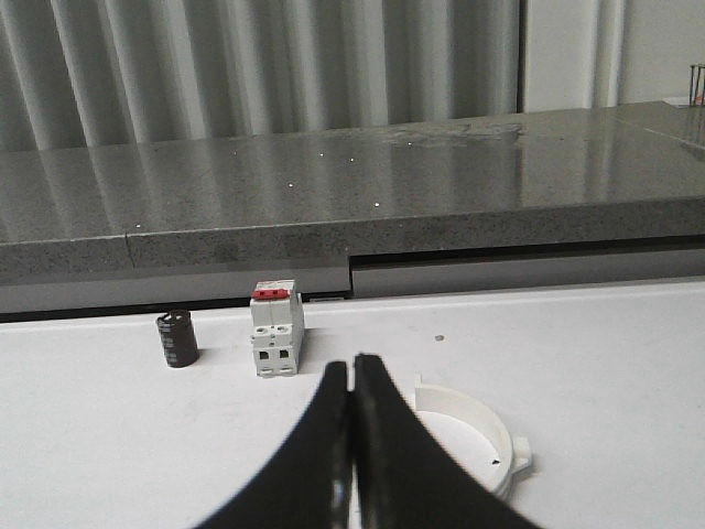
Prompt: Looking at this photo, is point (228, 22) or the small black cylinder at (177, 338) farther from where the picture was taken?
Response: point (228, 22)

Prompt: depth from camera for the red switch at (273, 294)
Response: 47.4 centimetres

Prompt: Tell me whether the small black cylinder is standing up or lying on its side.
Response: Standing upright

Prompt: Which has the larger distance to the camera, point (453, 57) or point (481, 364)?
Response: point (453, 57)

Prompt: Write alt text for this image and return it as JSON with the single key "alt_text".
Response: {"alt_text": "Robot gripper above a white surface with a black cylinder, a white and red block and a round white part, in front of a grey stone slab."}

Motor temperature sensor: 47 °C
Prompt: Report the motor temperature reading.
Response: The motor temperature is 47 °C.

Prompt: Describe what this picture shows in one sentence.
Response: A dark gripper reaches over a white surface holding a small black cylinder, a white block with a red part on top and a round white plastic piece, with a polished grey stone slab and a grey ribbed backdrop behind them.

